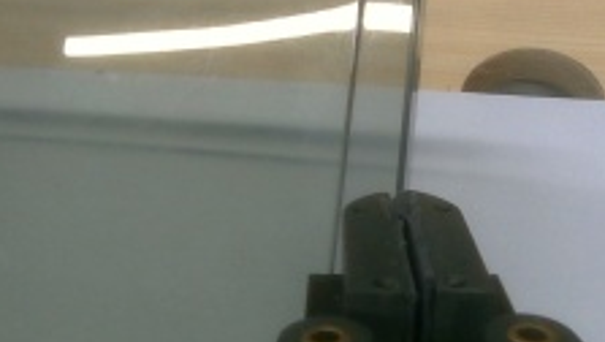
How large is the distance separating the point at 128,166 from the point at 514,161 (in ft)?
0.393

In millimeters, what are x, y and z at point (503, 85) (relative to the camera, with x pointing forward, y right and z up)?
(210, 73, 31)

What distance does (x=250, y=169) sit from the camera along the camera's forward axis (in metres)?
0.181

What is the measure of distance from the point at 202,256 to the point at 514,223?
3.50 inches

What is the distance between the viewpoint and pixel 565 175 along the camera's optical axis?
6.48 inches

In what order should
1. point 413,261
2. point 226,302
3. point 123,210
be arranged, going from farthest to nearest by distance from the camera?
point 123,210, point 226,302, point 413,261

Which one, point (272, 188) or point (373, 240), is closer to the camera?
point (373, 240)

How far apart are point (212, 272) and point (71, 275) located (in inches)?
1.78

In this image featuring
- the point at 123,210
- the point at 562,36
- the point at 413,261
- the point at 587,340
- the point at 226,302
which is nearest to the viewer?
the point at 413,261

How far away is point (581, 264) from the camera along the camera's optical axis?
151mm

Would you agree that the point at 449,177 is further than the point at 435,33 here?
No

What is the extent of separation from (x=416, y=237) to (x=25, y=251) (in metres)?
0.142

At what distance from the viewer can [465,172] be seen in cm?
17.1

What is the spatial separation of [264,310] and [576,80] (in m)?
0.138

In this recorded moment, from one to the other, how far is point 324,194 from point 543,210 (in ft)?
0.204

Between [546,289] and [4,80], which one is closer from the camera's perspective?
[546,289]

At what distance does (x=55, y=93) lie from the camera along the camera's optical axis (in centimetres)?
21.5

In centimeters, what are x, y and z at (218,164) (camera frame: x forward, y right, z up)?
(18.5, -2.6, 0.2)

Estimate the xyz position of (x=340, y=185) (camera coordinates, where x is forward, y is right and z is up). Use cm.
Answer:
(17.0, 1.1, -0.4)

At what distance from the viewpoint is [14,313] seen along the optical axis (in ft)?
0.580

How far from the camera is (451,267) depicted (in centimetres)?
8.2

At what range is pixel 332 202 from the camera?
168 mm

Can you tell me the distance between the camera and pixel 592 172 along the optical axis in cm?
16.4
